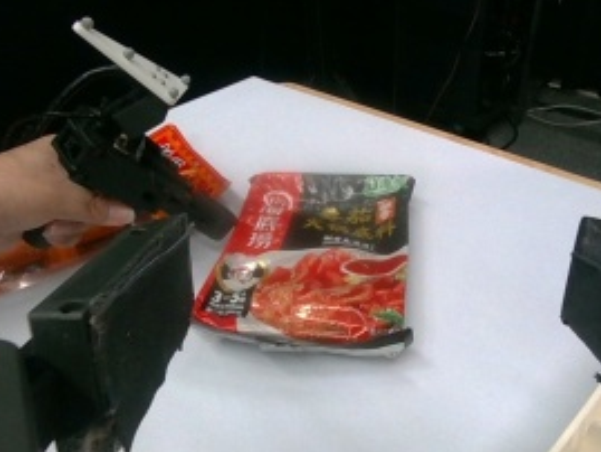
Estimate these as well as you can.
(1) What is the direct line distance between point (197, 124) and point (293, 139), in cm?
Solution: Approx. 13.9 cm.
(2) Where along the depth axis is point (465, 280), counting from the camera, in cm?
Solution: Approx. 36.4 cm.
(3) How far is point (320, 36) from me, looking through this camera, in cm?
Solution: Approx. 160.2 cm.
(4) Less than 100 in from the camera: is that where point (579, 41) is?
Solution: Yep.
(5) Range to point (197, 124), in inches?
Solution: Approx. 24.8 in.
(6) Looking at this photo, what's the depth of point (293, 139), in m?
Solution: Approx. 0.575 m.
